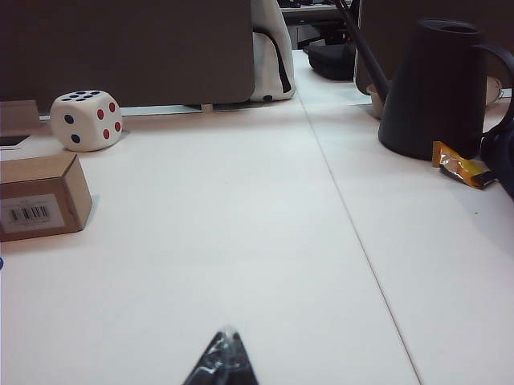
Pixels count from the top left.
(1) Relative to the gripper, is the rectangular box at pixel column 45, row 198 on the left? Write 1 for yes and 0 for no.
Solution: 1
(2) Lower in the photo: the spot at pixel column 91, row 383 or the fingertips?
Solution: The spot at pixel column 91, row 383.
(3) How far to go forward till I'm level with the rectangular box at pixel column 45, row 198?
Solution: Approx. 0.249 m.
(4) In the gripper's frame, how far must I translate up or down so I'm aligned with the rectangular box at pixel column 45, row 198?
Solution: 0.121 m down.
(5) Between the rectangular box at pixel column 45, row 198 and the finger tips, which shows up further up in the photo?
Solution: The rectangular box at pixel column 45, row 198.
